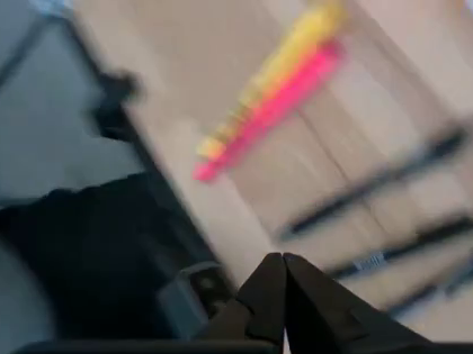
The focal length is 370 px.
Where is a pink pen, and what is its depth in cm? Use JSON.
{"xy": [323, 62], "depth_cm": 23.4}
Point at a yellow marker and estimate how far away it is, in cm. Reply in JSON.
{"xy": [318, 26], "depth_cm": 23.2}
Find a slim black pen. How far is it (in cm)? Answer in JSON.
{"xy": [443, 146], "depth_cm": 20.5}
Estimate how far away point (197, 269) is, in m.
0.243
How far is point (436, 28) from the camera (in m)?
0.210
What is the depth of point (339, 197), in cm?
23.2
